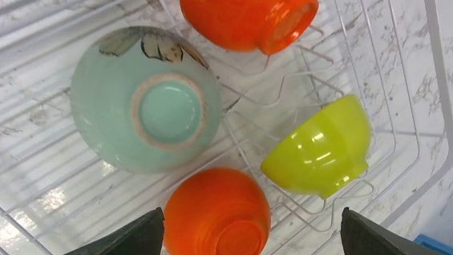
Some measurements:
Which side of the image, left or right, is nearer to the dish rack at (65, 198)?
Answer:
left
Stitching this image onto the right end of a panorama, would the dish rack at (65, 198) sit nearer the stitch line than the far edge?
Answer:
yes
